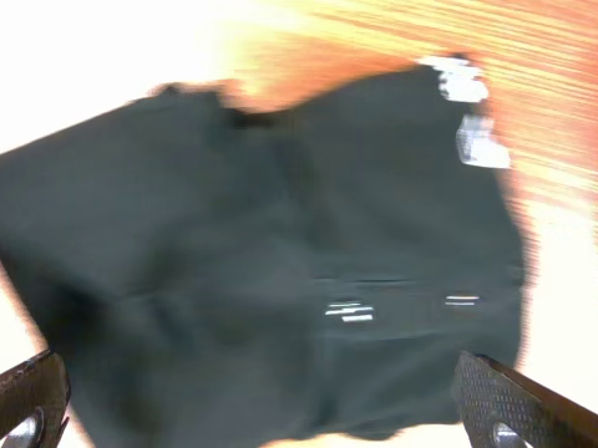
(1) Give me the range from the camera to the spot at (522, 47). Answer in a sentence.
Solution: The spot at (522, 47) has a depth from the camera of 22 cm.
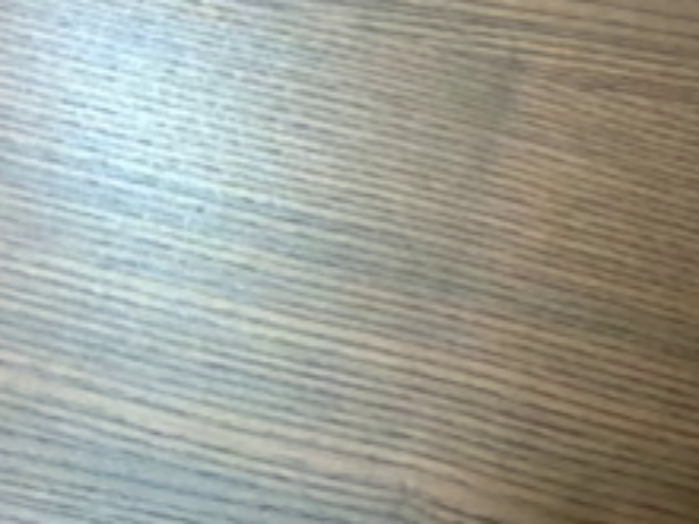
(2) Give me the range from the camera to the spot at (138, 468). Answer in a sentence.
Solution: The spot at (138, 468) has a depth from the camera of 23 cm.
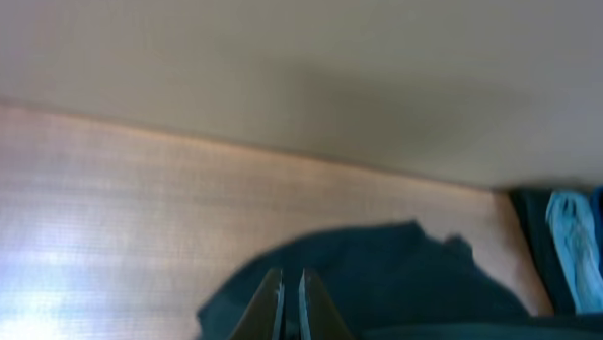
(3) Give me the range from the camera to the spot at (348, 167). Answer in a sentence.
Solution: The spot at (348, 167) has a depth from the camera of 55 cm.
